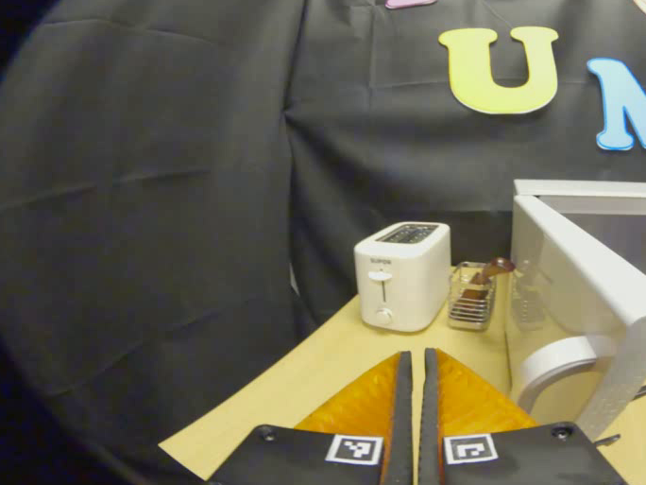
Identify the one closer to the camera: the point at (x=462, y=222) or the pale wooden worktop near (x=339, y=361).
The pale wooden worktop near (x=339, y=361), it seems.

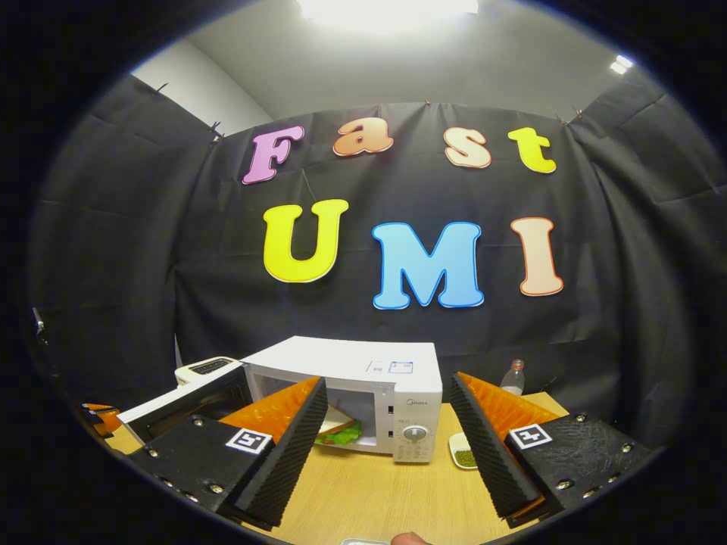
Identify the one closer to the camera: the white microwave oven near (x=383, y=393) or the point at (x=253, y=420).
The point at (x=253, y=420), it seems.

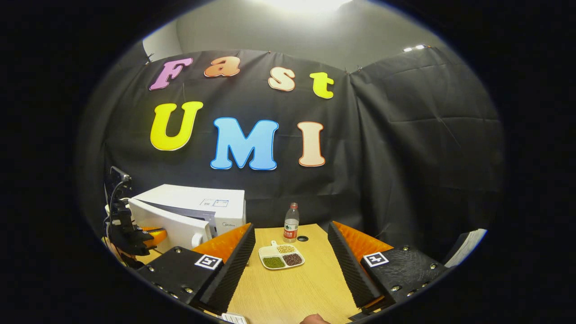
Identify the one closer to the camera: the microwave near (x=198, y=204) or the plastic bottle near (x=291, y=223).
The microwave, it seems.

